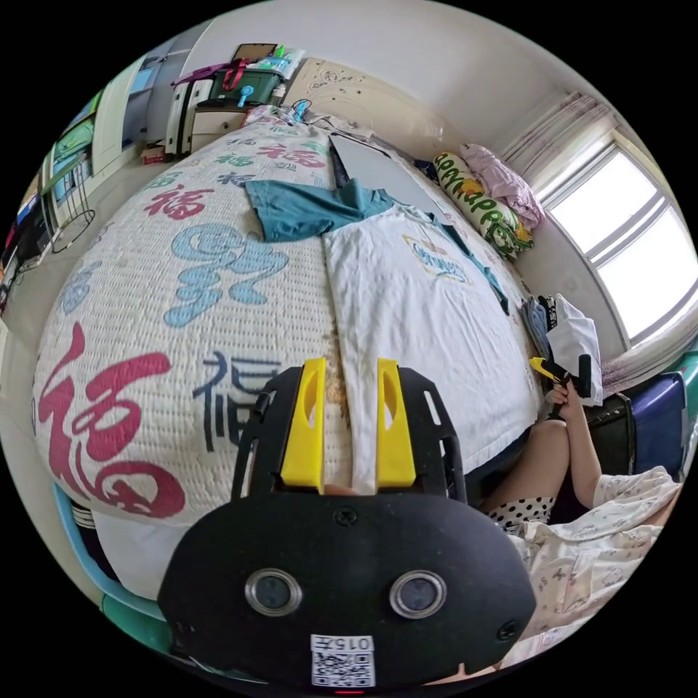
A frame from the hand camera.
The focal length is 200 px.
Measured from the camera, the spot at pixel [365, 456] is 30.4 cm away.
The camera sees the spot at pixel [188, 307] at a depth of 26.6 cm.
Taking the spot at pixel [341, 483] as the reference, the spot at pixel [504, 315] is farther away by 52.7 cm.
In the depth comparison of the spot at pixel [471, 231] and the spot at pixel [494, 387], the closer one is the spot at pixel [494, 387].
Relative to the camera, the spot at pixel [179, 335] sits at a depth of 24.4 cm.
distance from the spot at pixel [471, 231] to the spot at pixel [365, 456] is roughly 211.4 cm
